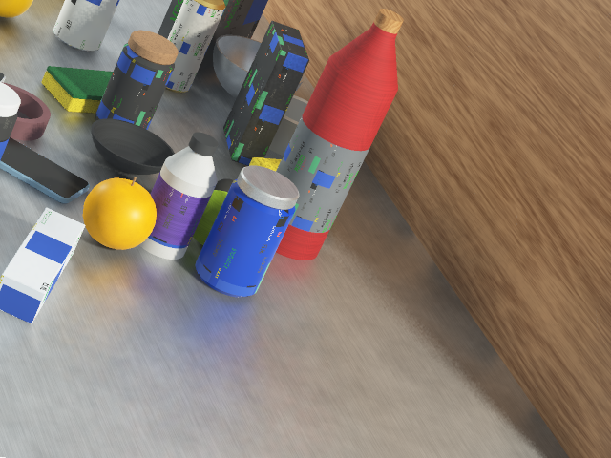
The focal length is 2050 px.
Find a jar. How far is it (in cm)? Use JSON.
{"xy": [138, 79], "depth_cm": 247.2}
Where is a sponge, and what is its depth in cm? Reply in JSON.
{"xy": [76, 87], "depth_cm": 253.0}
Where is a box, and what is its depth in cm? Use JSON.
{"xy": [38, 264], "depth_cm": 207.5}
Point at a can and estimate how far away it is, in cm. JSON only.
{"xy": [192, 39], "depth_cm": 267.5}
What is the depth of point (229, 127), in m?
2.65
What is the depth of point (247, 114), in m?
2.59
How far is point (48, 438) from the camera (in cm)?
188.3
